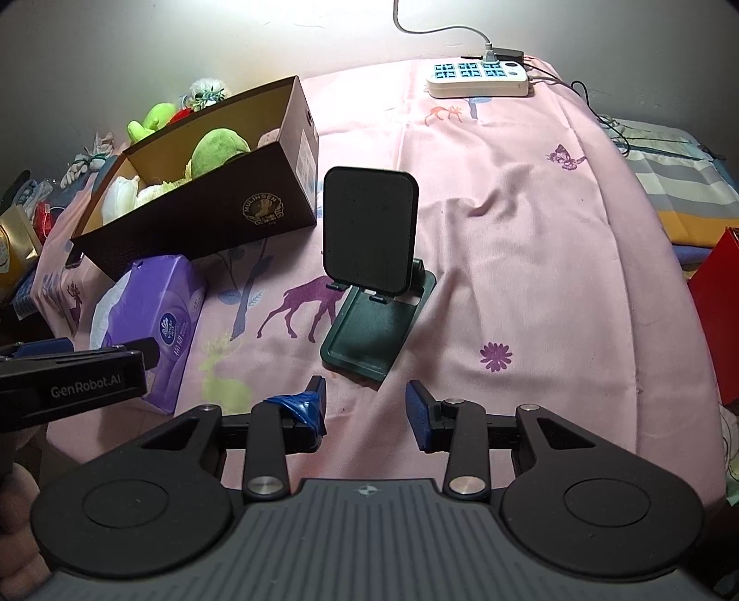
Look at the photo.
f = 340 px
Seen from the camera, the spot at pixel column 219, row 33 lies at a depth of 531 millimeters.
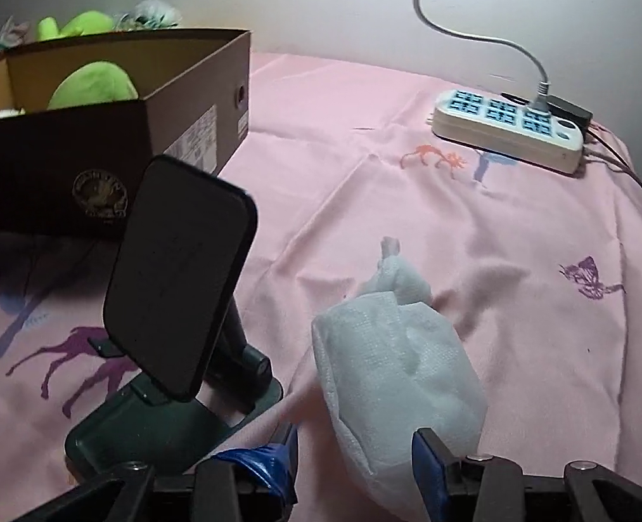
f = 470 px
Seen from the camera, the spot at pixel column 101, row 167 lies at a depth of 286 millimeters.
